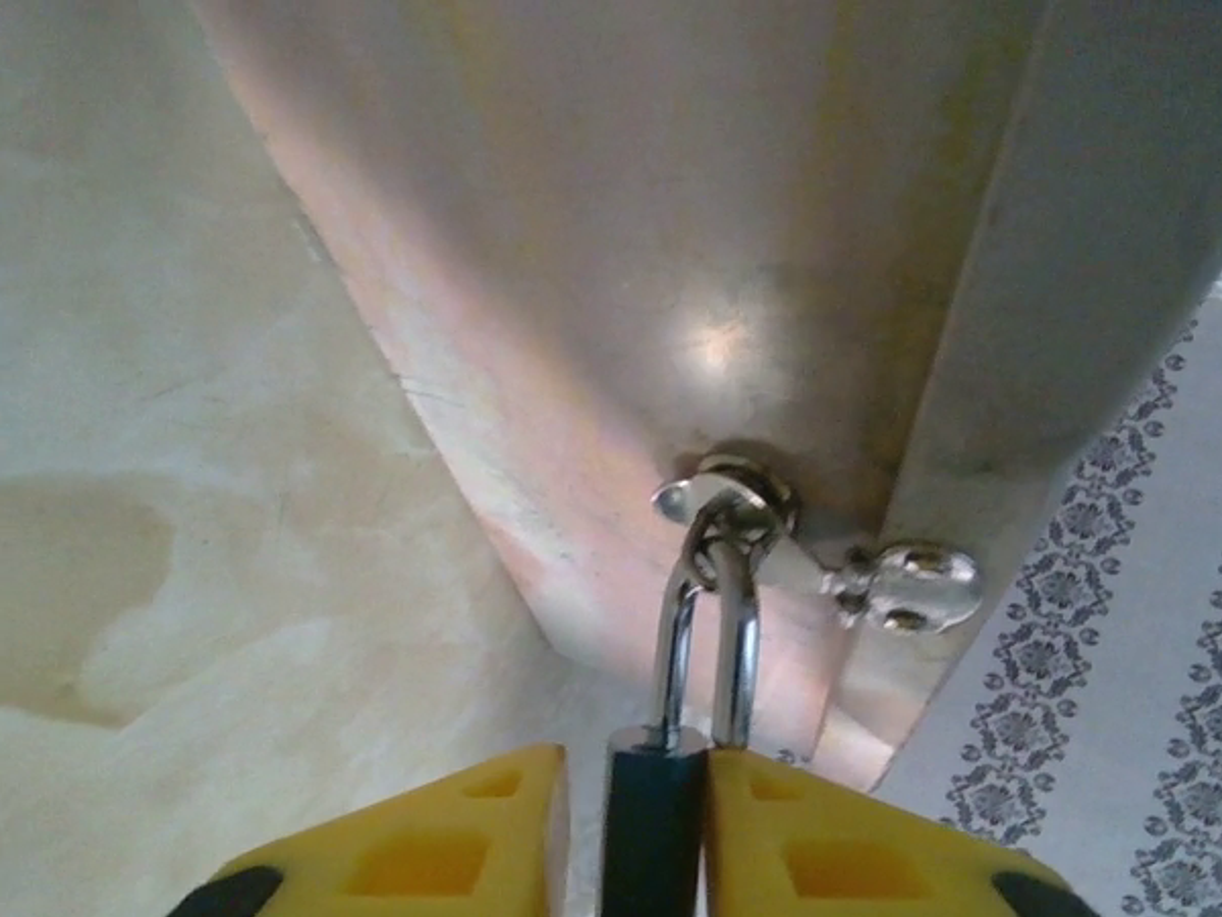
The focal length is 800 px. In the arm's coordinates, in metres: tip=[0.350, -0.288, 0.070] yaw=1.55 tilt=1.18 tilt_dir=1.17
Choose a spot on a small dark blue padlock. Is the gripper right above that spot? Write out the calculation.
Small dark blue padlock: at (650, 879)
Where the gripper would land: (274, 628)
Gap right in the image ≈ -0.010 m, after correcting for the viewing angle (in raw pixels, the point is right of the landing spot)
Gap up in the image ≈ 0.002 m
Image right, in the arm's axes = (cos(yaw), sin(yaw)) = (cos(1.55), sin(1.55)) = (0.021, 1.000)
Image up, in the arm's axes = (-sin(yaw), cos(yaw)) = (-1.000, 0.021)
Move = gap right × image right + gap up × image up = -0.010 × (0.021, 1.000) + 0.002 × (-1.000, 0.021) = (-0.002, -0.010) m
Target = tip + move = (0.350, -0.288) + (-0.002, -0.010) = (0.348, -0.298) m
Length of the move = √((-0.002)² + (-0.010)²) = 0.010 m
Lined up (within 0.02 m)? 0.010 < 0.02, so yes
